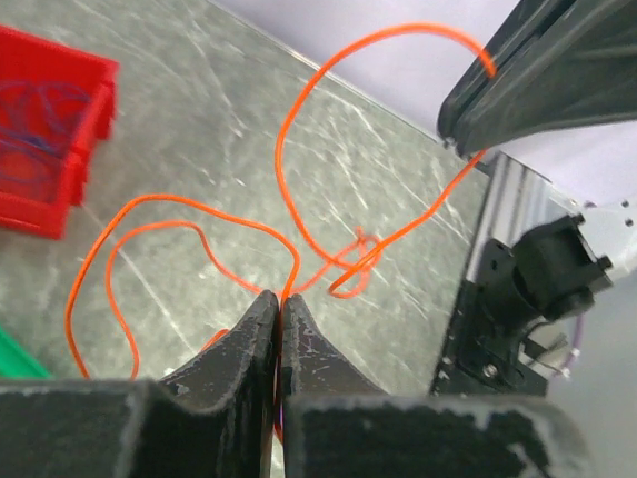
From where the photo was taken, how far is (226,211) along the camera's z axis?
51.0 cm

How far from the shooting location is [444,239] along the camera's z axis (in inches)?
23.90

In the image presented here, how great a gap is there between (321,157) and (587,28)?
1.617 feet

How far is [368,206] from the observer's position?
589 mm

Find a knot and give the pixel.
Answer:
(360, 267)

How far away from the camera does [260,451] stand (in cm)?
7.8

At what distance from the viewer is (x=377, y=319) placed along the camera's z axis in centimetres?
50.5

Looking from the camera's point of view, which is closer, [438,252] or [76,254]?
[76,254]

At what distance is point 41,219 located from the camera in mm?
392

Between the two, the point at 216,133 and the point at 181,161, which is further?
the point at 216,133

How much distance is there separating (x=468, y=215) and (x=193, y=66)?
410mm

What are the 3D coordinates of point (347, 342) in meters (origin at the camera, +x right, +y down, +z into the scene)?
(0.029, 0.103, 0.477)

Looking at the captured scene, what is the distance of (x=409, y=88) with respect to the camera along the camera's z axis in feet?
2.42

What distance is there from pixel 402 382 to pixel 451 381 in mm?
57

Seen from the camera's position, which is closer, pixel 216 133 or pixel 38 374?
pixel 38 374

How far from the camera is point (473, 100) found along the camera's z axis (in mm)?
133

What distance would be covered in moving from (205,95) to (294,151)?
0.13 meters

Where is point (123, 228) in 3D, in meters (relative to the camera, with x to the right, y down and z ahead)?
(-0.188, -0.010, 0.456)
